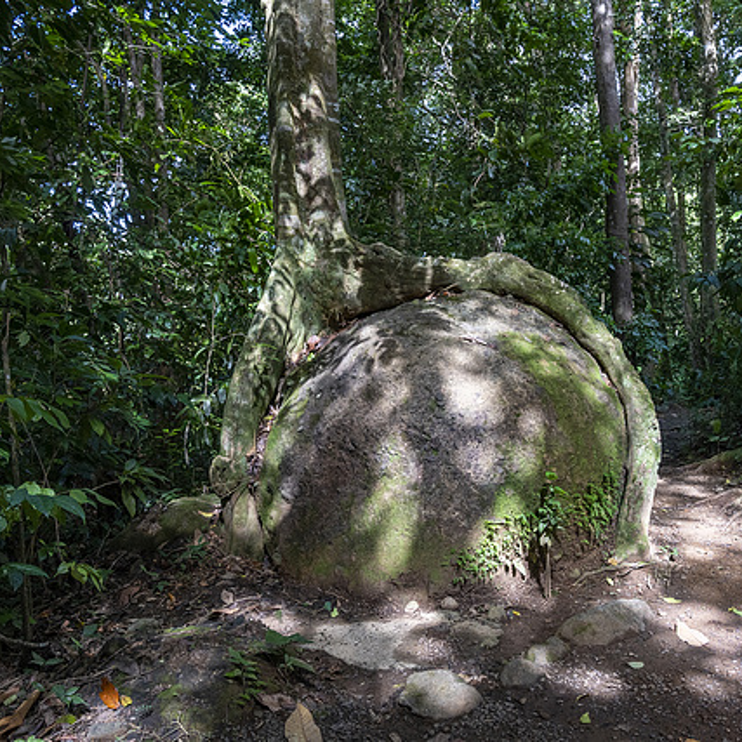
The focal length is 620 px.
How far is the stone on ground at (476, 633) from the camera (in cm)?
333.8
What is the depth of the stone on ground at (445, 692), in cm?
278.9
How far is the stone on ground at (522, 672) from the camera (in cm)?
296.7
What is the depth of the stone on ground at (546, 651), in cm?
314.3
